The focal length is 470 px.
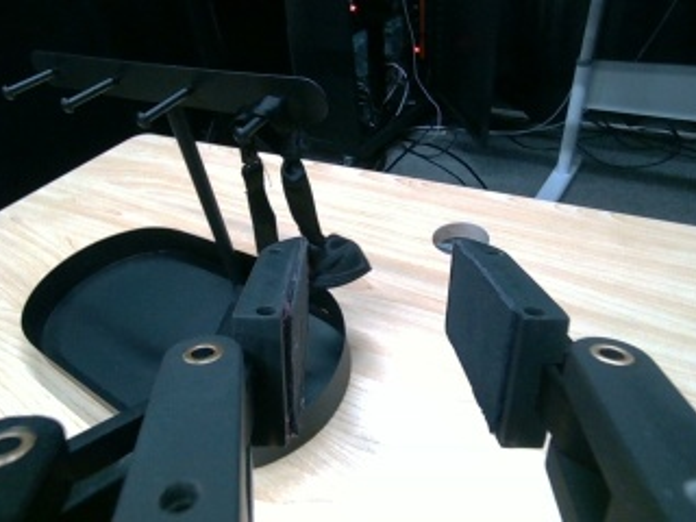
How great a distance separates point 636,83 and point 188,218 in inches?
55.27

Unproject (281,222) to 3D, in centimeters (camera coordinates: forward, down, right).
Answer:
(48.2, -3.9, -6.8)

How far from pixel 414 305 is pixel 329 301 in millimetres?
68

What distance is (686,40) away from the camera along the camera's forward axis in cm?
148.3

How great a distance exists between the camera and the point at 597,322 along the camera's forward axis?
1.098 ft

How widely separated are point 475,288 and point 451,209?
385 mm

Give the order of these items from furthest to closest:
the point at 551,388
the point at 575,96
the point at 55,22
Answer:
the point at 575,96, the point at 55,22, the point at 551,388

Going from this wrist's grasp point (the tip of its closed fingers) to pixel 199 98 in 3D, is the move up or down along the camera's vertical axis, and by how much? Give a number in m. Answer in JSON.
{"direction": "up", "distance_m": 0.103}

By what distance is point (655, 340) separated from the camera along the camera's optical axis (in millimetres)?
317

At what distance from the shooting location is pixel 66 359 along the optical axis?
37.0 cm

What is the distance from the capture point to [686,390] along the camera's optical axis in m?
0.287

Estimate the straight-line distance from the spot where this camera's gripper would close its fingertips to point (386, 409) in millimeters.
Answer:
210

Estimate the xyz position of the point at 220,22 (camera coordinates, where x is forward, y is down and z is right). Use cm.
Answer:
(147.0, -74.8, -39.9)

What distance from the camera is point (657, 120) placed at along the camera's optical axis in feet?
5.683

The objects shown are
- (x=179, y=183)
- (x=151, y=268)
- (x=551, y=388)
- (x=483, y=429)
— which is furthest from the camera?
(x=179, y=183)

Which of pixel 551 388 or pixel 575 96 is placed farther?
pixel 575 96

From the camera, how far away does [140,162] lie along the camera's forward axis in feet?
2.119

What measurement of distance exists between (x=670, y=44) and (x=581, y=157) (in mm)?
419

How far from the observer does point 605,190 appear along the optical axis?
5.084 ft

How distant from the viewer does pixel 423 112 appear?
194.7 cm

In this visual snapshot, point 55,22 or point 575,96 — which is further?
point 575,96

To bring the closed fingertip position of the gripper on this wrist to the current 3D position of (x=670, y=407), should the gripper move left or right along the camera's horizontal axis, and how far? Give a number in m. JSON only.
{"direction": "right", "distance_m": 0.032}

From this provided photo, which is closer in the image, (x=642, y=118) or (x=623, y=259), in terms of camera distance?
(x=623, y=259)

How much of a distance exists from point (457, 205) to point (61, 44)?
0.937 m

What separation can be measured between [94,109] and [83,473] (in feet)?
3.809

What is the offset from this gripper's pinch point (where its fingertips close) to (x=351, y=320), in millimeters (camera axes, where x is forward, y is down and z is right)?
(253, 40, -5)

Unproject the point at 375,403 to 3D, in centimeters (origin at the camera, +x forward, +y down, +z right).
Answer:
(30.6, 9.2, 1.8)
